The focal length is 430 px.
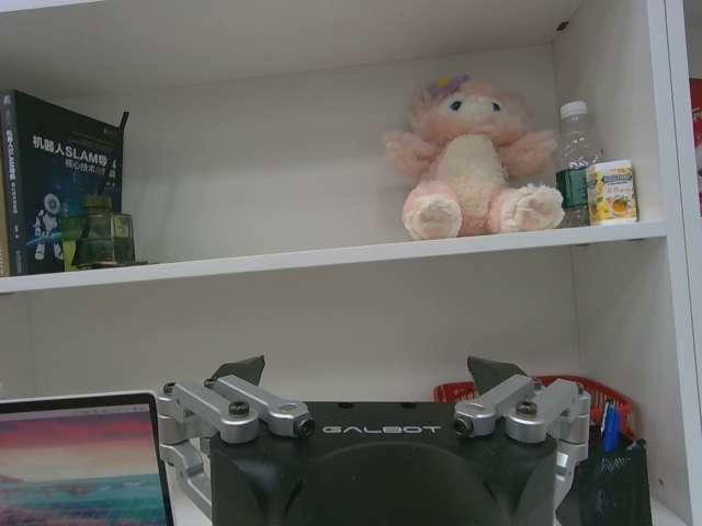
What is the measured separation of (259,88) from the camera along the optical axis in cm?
74.6

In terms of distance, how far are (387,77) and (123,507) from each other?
2.338 feet

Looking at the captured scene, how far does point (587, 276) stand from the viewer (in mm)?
665

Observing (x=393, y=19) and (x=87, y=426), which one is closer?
(x=87, y=426)

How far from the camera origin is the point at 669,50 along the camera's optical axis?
0.476 meters

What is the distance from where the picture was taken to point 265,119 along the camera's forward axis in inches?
29.39

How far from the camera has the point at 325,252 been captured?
49.8cm

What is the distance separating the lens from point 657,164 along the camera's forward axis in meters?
0.481

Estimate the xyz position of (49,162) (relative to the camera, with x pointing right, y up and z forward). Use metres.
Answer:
(-0.437, 0.151, 0.627)

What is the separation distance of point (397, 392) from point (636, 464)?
36.0 cm

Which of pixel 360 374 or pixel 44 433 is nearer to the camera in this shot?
pixel 44 433

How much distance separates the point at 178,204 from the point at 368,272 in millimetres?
356

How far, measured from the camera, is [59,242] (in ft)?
2.091

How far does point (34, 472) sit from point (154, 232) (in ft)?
1.382

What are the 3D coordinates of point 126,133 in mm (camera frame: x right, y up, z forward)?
(-393, 237, 764)

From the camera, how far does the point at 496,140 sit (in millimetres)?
619

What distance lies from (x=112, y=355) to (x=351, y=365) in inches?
16.92

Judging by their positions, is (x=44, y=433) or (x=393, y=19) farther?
(x=393, y=19)

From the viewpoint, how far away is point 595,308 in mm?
649

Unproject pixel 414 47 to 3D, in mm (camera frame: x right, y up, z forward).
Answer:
(111, 353, 691)

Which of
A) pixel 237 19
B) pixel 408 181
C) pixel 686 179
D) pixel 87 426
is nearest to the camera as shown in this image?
pixel 87 426

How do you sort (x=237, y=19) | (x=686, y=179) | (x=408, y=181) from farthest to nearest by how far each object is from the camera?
(x=408, y=181), (x=237, y=19), (x=686, y=179)

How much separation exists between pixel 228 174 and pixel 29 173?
286mm
